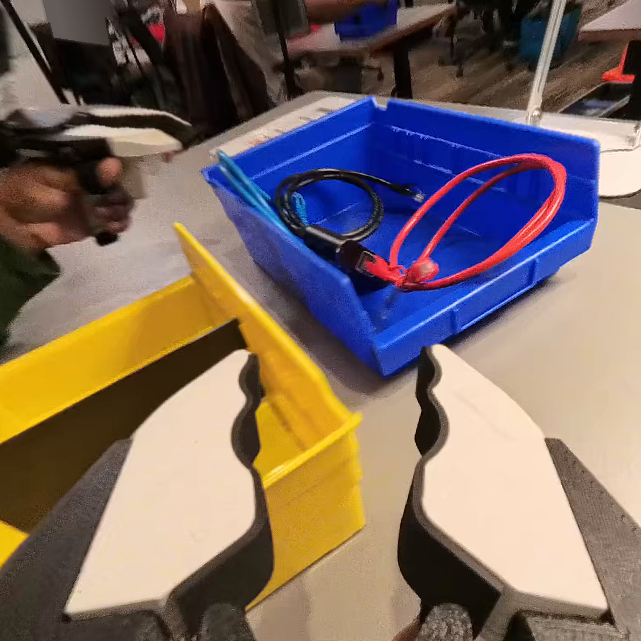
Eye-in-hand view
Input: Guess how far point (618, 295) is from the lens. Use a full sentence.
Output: Relative to the camera, point (618, 295) sits at a depth of 33.2 centimetres.
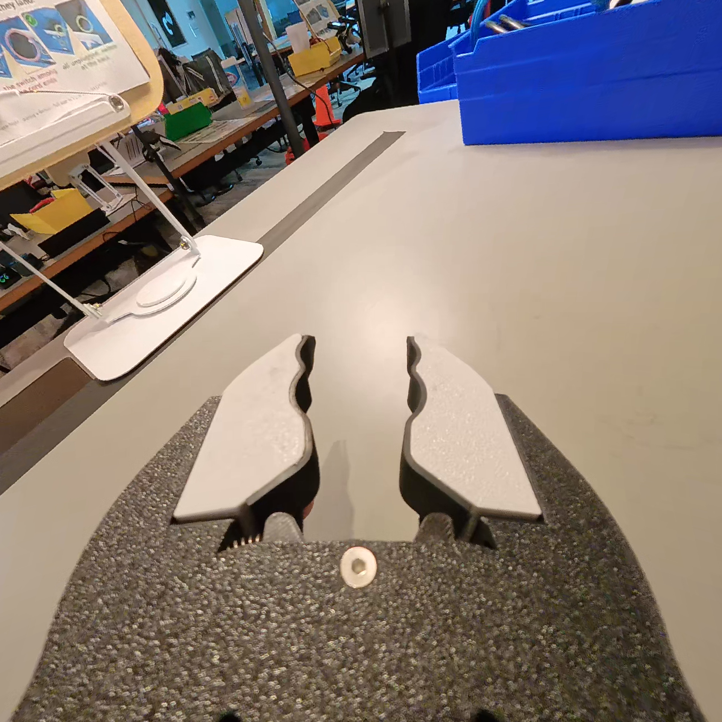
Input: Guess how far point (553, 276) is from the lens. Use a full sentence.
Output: Relative to the camera, point (553, 276) sits at a depth of 23.0 centimetres.
